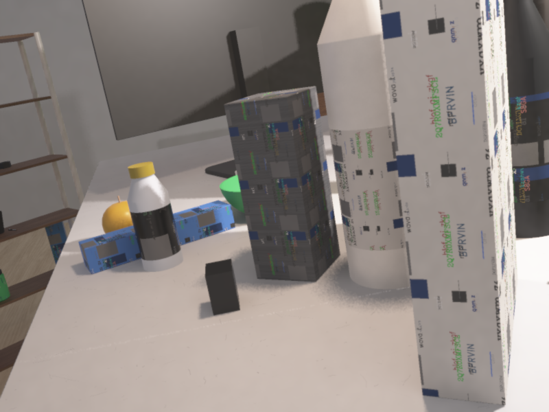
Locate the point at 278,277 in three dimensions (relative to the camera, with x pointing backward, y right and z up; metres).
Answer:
(-0.596, 0.004, -0.076)

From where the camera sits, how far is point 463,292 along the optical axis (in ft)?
1.108

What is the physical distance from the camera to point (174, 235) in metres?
0.689

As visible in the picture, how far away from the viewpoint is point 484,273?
329mm

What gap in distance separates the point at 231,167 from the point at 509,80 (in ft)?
2.329

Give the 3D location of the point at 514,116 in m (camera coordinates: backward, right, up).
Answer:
(-0.560, 0.240, 0.090)

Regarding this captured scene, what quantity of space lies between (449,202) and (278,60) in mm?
921

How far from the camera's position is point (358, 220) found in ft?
1.724

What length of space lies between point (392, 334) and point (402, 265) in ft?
0.290

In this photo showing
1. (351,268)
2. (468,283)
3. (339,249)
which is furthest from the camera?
(339,249)

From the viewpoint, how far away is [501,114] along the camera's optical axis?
391 mm

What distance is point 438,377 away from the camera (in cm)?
36.3

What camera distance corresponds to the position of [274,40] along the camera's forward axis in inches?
46.24

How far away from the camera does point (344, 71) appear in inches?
19.06

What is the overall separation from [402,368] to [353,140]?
20.1cm

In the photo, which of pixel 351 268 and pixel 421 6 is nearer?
pixel 421 6

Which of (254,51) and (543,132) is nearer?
(543,132)
